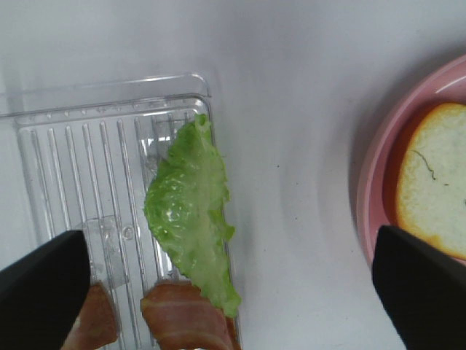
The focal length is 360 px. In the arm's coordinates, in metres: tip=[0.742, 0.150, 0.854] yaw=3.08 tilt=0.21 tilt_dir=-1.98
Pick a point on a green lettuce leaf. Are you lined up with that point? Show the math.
Green lettuce leaf: at (186, 196)
Where the gripper would land: (218, 191)
Gap right in the picture ≈ -0.018 m
Gap up in the picture ≈ -0.010 m
Picture right, in the arm's axes = (cos(yaw), sin(yaw)) = (cos(3.08), sin(3.08)) = (-0.998, 0.062)
Picture up, in the arm's axes = (-sin(yaw), cos(yaw)) = (-0.062, -0.998)
Move = gap right * picture right + gap up * picture up = -0.018 * (-0.998, 0.062) + (-0.010) * (-0.062, -0.998) = (0.019, 0.009) m
Goal = tip + move = (0.742, 0.150) + (0.019, 0.009) = (0.761, 0.159) m
Distance to move = sqrt(0.019^2 + 0.009^2) = 0.021 m
Lined up (within 0.02 m)? 0.021 >= 0.02, so no
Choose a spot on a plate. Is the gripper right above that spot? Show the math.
Plate: at (445, 85)
Where the gripper would land: (218, 191)
Gap right in the picture ≈ 0.147 m
Gap up in the picture ≈ 0.063 m
Picture right, in the arm's axes = (cos(yaw), sin(yaw)) = (cos(3.08), sin(3.08)) = (-0.998, 0.062)
Picture up, in the arm's axes = (-sin(yaw), cos(yaw)) = (-0.062, -0.998)
Move = gap right * picture right + gap up * picture up = 0.147 * (-0.998, 0.062) + 0.063 * (-0.062, -0.998) = (-0.151, -0.054) m
Goal = tip + move = (0.742, 0.150) + (-0.151, -0.054) = (0.591, 0.096) m
Distance to move = sqrt((-0.151)^2 + (-0.054)^2) = 0.160 m
Lined up (within 0.02 m)? 0.160 >= 0.02, so no
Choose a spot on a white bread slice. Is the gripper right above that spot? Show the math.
White bread slice: at (431, 184)
Where the gripper would land: (218, 191)
Gap right in the picture ≈ 0.135 m
Gap up in the picture ≈ 0.001 m
Picture right, in the arm's axes = (cos(yaw), sin(yaw)) = (cos(3.08), sin(3.08)) = (-0.998, 0.062)
Picture up, in the arm's axes = (-sin(yaw), cos(yaw)) = (-0.062, -0.998)
Move = gap right * picture right + gap up * picture up = 0.135 * (-0.998, 0.062) + 0.001 * (-0.062, -0.998) = (-0.135, 0.007) m
Goal = tip + move = (0.742, 0.150) + (-0.135, 0.007) = (0.607, 0.157) m
Distance to move = sqrt((-0.135)^2 + 0.007^2) = 0.135 m
Lined up (within 0.02 m)? 0.135 >= 0.02, so no
